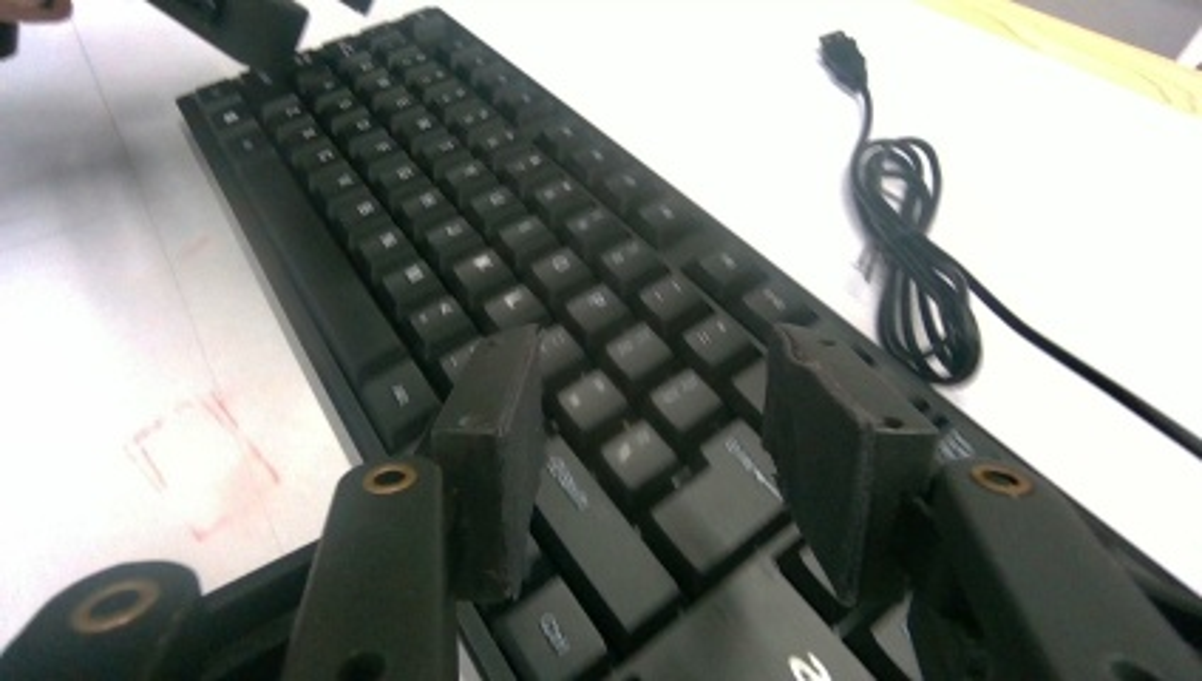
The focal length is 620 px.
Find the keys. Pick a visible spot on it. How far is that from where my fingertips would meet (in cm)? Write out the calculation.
Where the fingertips would meet: at (648, 375), depth ≈ 11.2 cm
Keys: at (656, 356), depth ≈ 16.3 cm
Ahead = object depth - fingertip depth = 16.3 - 11.2 = 5.1 cm
Right of the fingertips ≈ 0.6 cm
Down from the fingertips ≈ -0.2 cm
Straight-line distance = sqrt(ahead^2 + right^2 + down^2) = sqrt(5.1^2 + 0.6^2 + (-0.2)^2) = 5.1 cm
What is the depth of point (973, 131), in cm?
26.6
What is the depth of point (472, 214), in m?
0.20
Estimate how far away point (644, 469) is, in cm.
14.4
